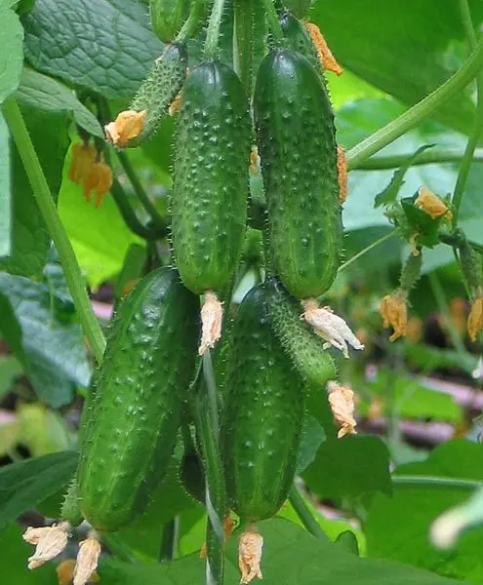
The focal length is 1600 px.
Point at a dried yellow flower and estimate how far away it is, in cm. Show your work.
Position in the image: (210, 322)
Edge pixels: (201, 355), (213, 292)
Apparent size = sqrt((213 - 201)^2 + (355 - 292)^2) = 64 px
Real size: about 2.3 cm
Distance from the camera = focal length * real size / apparent size = 1600 * 2.3 / 64 = 57.5 cm
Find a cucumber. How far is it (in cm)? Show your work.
Position in the image: (138, 401)
Edge pixels: (102, 529), (173, 270)
Apparent size = sqrt((173 - 102)^2 + (529 - 270)^2) = 269 px
Real size: about 10.0 cm
Distance from the camera = focal length * real size / apparent size = 1600 * 10.0 / 269 = 59.5 cm
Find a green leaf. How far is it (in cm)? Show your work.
Position in the image: (278, 565)
Edge pixels: (102, 565), (451, 580)
Apparent size = sqrt((451 - 102)^2 + (580 - 565)^2) = 349 px
Real size: about 15.6 cm
Distance from the camera = focal length * real size / apparent size = 1600 * 15.6 / 349 = 71.5 cm
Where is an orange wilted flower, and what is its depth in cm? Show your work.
Position in the image: (323, 50)
Edge pixels: (308, 22), (337, 74)
Apparent size = sqrt((337 - 308)^2 + (74 - 22)^2) = 60 px
Real size: about 2.4 cm
Distance from the camera = focal length * real size / apparent size = 1600 * 2.4 / 60 = 64.0 cm
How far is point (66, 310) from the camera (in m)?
1.024
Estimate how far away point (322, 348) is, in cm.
57.2
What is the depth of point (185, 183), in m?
0.588
